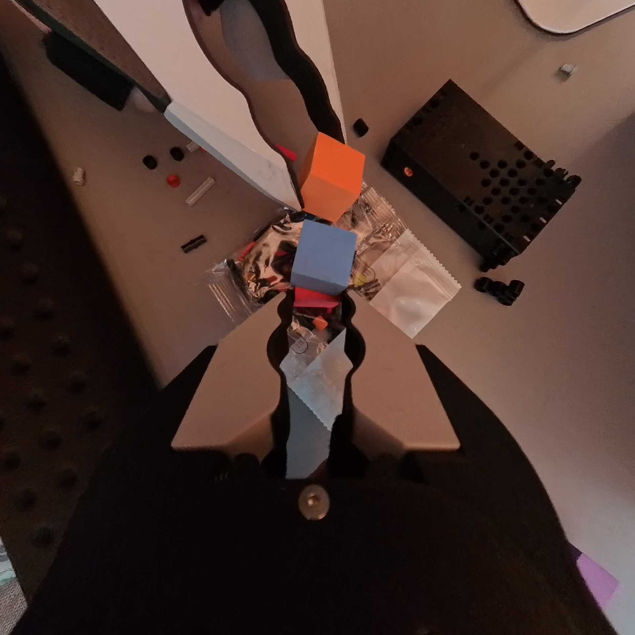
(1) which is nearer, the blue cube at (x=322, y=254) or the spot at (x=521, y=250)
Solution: The blue cube at (x=322, y=254)
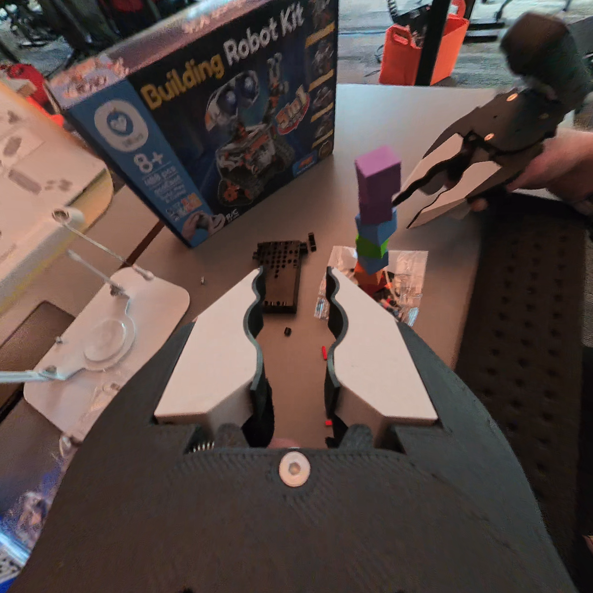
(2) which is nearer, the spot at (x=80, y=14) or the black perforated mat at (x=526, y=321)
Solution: The black perforated mat at (x=526, y=321)
